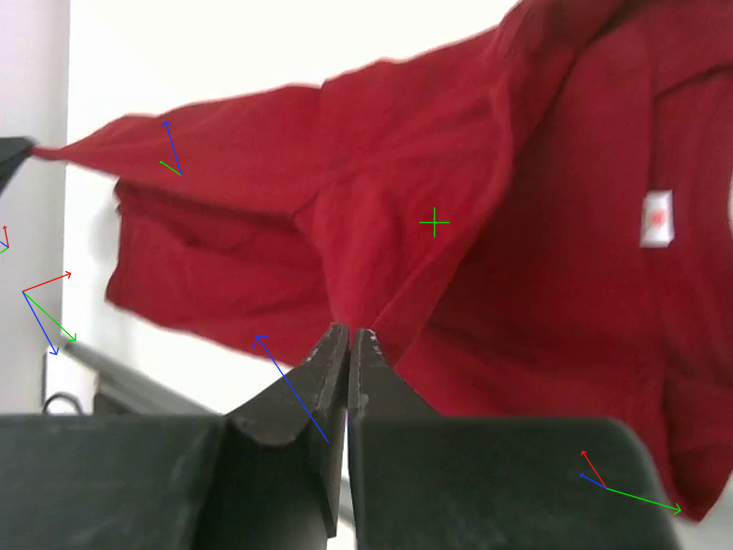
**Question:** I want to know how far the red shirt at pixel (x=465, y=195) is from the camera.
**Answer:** 29.6 cm

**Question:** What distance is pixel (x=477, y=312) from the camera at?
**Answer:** 29.5 cm

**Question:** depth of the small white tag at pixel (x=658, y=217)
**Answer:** 23.3 cm

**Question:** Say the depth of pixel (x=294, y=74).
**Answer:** 40.9 cm

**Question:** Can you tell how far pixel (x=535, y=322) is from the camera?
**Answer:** 27.2 cm

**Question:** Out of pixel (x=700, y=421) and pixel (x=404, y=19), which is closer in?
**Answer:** pixel (x=700, y=421)

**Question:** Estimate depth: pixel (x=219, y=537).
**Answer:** 4.0 cm

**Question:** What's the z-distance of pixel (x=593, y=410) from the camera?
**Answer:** 24.9 cm

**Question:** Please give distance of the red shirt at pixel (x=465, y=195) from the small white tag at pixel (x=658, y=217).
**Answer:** 10.8 cm

